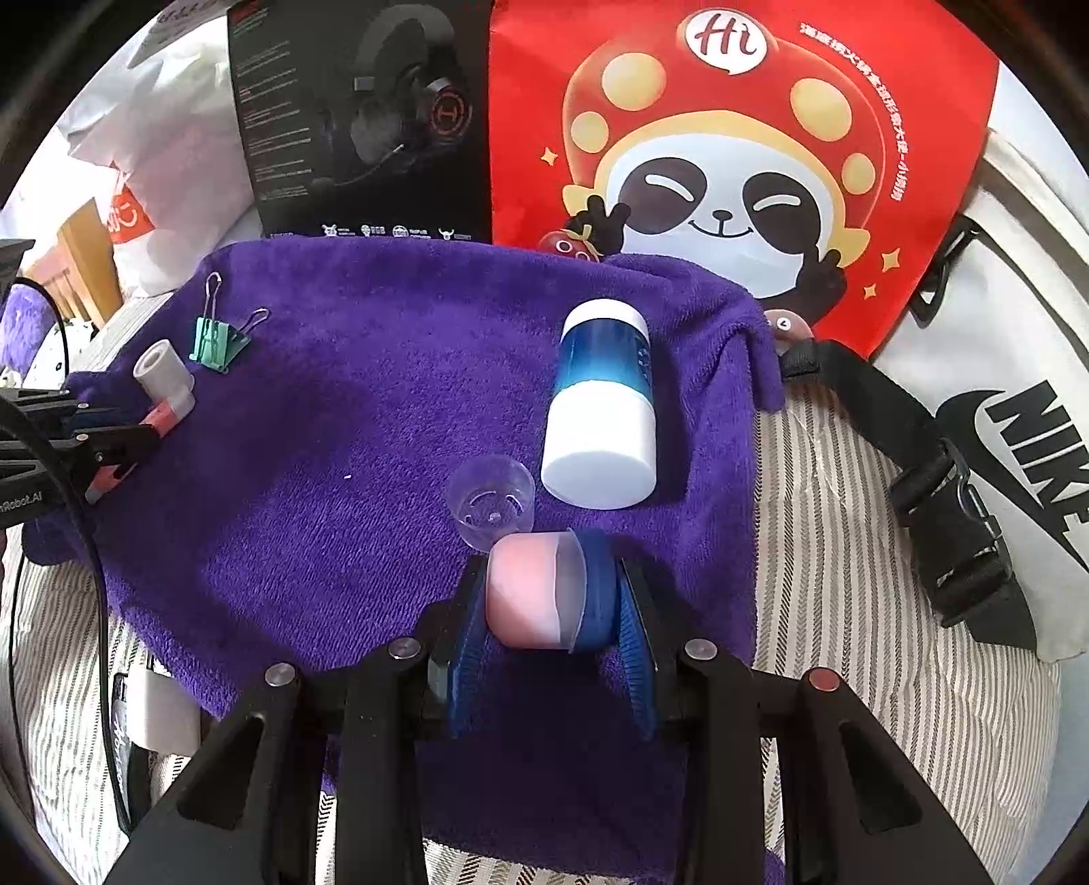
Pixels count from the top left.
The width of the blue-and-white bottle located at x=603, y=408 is 0.033 m.
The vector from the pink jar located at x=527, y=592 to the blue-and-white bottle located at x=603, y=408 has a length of 0.057 m.
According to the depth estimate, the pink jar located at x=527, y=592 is 0.104 m from the camera.
